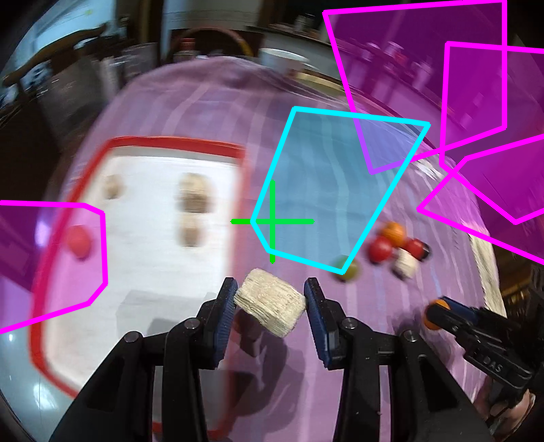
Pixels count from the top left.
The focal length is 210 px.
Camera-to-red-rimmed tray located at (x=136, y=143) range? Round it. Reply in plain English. The distance from the camera to the red-rimmed tray located at (x=136, y=143) is 22 centimeters.
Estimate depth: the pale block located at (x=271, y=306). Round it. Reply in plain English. The pale block located at (x=271, y=306) has a depth from the camera of 10 centimeters.
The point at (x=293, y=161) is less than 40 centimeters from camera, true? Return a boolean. true
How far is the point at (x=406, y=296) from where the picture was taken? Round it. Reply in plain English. The point at (x=406, y=296) appears at a camera distance of 21 centimeters.
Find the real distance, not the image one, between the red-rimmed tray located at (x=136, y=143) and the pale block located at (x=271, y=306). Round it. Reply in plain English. The red-rimmed tray located at (x=136, y=143) and the pale block located at (x=271, y=306) are 27 centimeters apart.
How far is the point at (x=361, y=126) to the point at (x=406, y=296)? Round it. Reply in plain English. The vector from the point at (x=361, y=126) to the point at (x=406, y=296) has a length of 35 centimeters.
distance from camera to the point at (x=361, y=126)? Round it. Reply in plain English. The point at (x=361, y=126) is at a depth of 39 centimeters.
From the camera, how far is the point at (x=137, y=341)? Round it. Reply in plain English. Measured from the camera, the point at (x=137, y=341) is 6 centimeters away.
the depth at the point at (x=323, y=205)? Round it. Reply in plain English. Measured from the camera, the point at (x=323, y=205) is 25 centimeters away.
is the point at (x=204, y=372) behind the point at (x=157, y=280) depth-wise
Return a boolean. false
